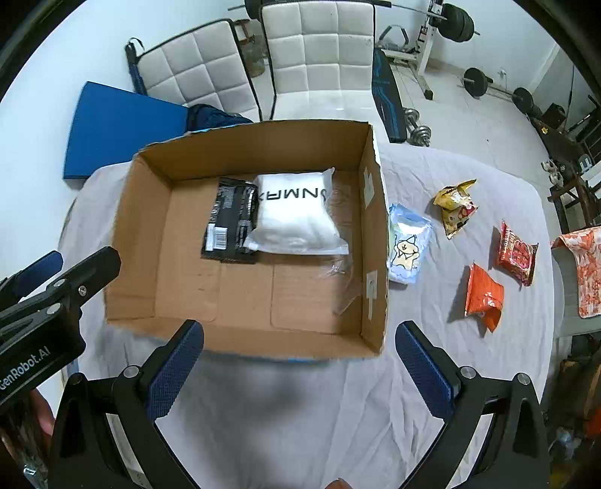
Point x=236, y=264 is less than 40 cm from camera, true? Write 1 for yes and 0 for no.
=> 1
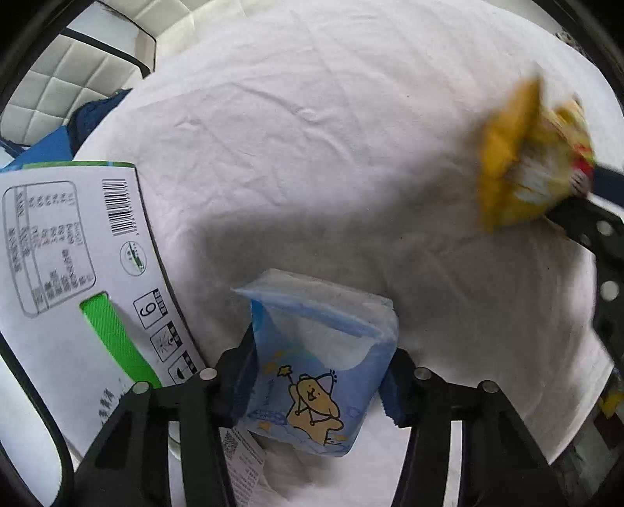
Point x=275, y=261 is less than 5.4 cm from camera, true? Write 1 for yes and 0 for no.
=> 0
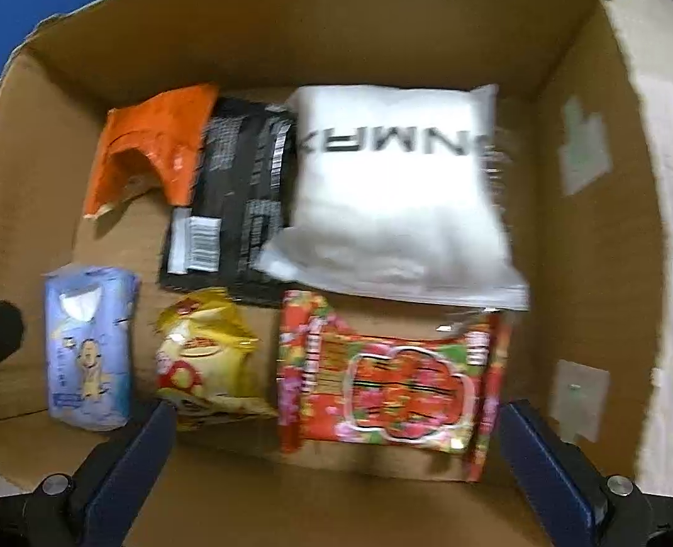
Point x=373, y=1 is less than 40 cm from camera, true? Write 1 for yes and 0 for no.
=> 1
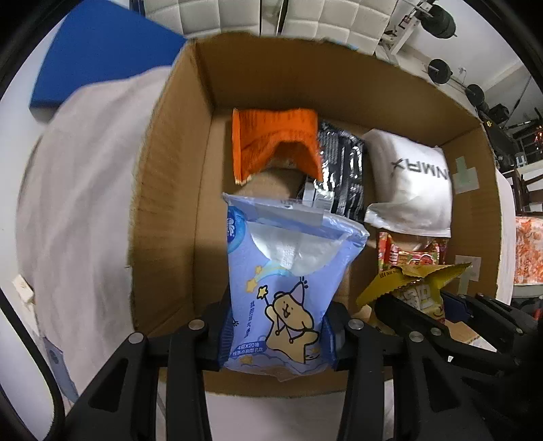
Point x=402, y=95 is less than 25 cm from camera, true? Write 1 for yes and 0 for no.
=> 1
